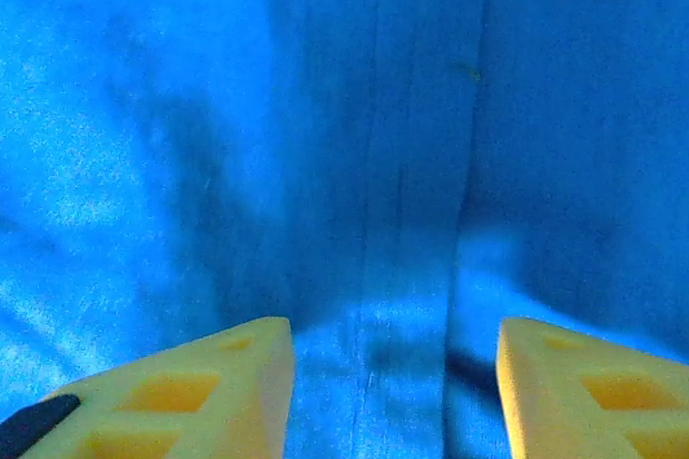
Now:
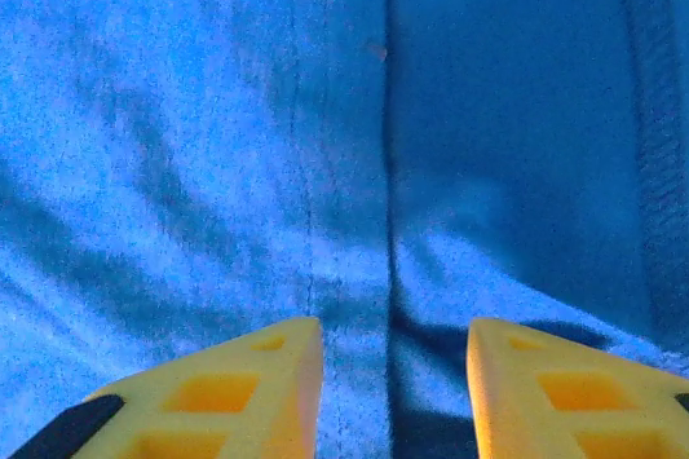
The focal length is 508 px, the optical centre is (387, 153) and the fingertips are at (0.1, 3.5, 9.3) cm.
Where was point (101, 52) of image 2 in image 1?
[141, 51]
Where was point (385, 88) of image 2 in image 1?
[474, 114]
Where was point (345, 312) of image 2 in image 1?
[399, 357]
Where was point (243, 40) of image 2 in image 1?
[315, 47]
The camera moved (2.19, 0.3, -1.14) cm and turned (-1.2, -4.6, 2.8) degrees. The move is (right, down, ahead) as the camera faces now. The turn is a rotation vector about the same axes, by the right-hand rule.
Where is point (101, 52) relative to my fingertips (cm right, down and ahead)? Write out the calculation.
Same point in image 1: (141, 51)
Lens distortion: small
Corrected for the turn = (141, 51) rotated by (1.2, 4.6, -2.8) degrees = (184, 54)
Shift in x = 184 - 101 = 83 px
Pixels from centre = 184 - 387 = -203 px
Depth = (focal length × move right - pixels from centre × move ahead) / shift = (508 × 2.19 - (-203) × (-1.14)) / 83 = (1112.52 - 231.42) / 83 = 881.1 / 83 = 10.6 cm
Right of the camera = (x - centre x) × depth / focal length = (101 - 387) × 10.6 / 508 = -6.0 cm
Down from the camera = (y - centre y) × depth / focal length = (52 - 153) × 10.6 / 508 = -2.1 cm
Offset = (right, down, depth) - fingertips = (-6.0, -2.1, 10.6) - (0.1, 3.5, 9.3) = (-6.1, -5.6, 1.3) cm
Would closing now pinch that exact spot? no
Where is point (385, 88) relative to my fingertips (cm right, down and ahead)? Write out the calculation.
Same point in image 1: (474, 114)
Lens distortion: small
Corrected for the turn = (474, 114) rotated by (1.2, 4.6, -2.8) degrees = (515, 97)
Shift in x = 515 - 385 = 130 px
Pixels from centre = 515 - 387 = 128 px
Depth = (focal length × move right - pixels from centre × move ahead) / shift = (508 × 2.19 - 128 × (-1.14)) / 130 = (1112.52 - (-145.92)) / 130 = 1258.44 / 130 = 9.7 cm
Right of the camera = (x - centre x) × depth / focal length = (385 - 387) × 9.7 / 508 = 0.0 cm
Down from the camera = (y - centre y) × depth / focal length = (88 - 153) × 9.7 / 508 = -1.2 cm
Offset = (right, down, depth) - fingertips = (0.0, -1.2, 9.7) - (0.1, 3.5, 9.3) = (-0.1, -4.7, 0.4) cm
Would closing now pinch that exact spot? no
